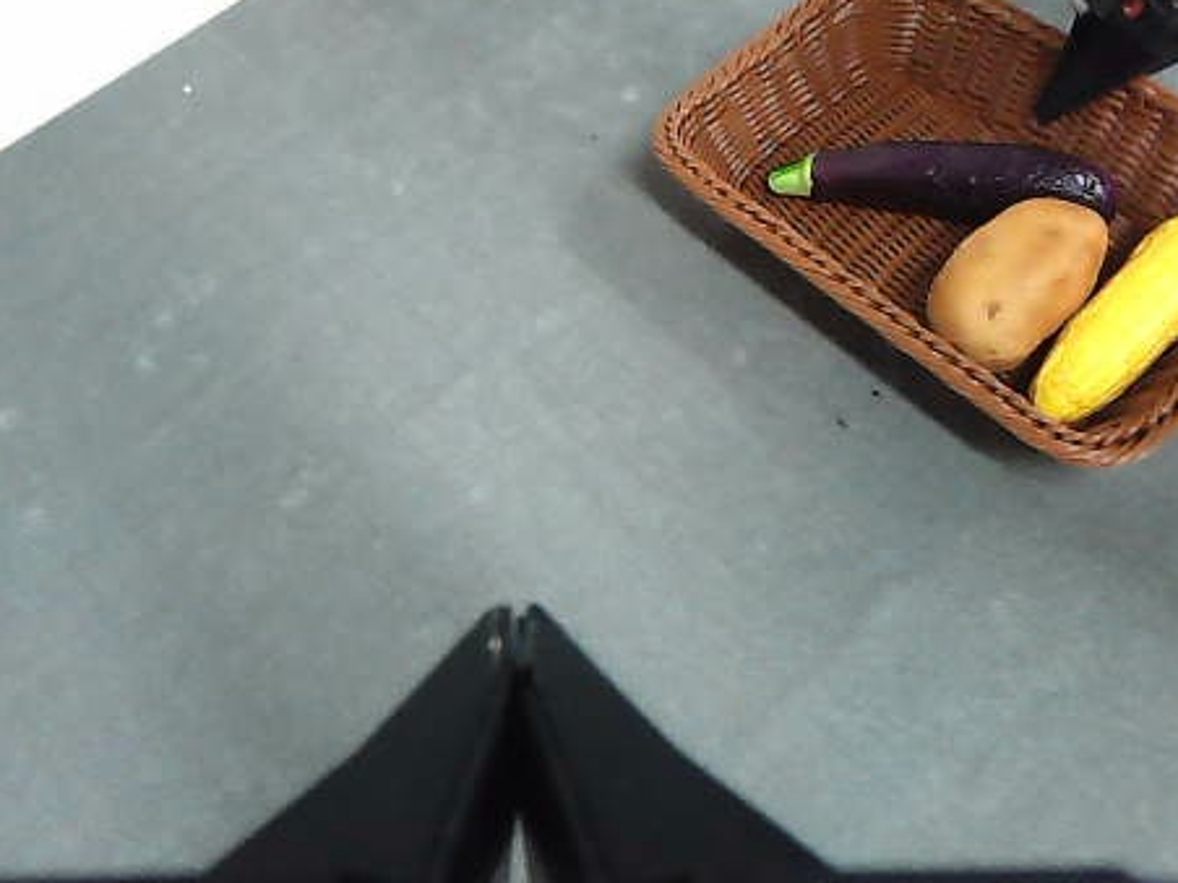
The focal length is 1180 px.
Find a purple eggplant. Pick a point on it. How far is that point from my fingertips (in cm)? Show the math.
Where the fingertips would meet: pixel (514, 644), depth ≈ 13.3 cm
Purple eggplant: pixel (952, 175), depth ≈ 59.3 cm
Forward = object depth - fingertip depth = 59.3 - 13.3 = 46.0 cm
Right of the fingertips ≈ 21.9 cm
Down from the fingertips ≈ -14.2 cm
Straight-line distance = √(forward² + right² + down²) = √(46.0² + 21.9² + (-14.2)²) = 52.9 cm
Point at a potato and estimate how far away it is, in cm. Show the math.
Location: (1017, 282)
Edge pixels: (952, 342), (1085, 210)
Span in the image = √((1085 - 952)² + (342 - 210)²) = 187 px
Actual span ≈ 9.0 cm
Distance = focal length · actual span / span in the image = 1180 · 9.0 / 187 = 56.8 cm
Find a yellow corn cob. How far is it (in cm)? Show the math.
Location: (1140, 313)
Edge pixels: (1105, 286), (1168, 348)
Span in the image = √((1168 - 1105)² + (348 - 286)²) = 88 px
Actual span ≈ 3.8 cm
Distance = focal length · actual span / span in the image = 1180 · 3.8 / 88 = 51.0 cm
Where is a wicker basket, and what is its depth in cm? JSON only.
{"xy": [718, 170], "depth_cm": 65.1}
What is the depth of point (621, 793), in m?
0.088
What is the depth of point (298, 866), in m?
0.078
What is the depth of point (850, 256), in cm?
61.8
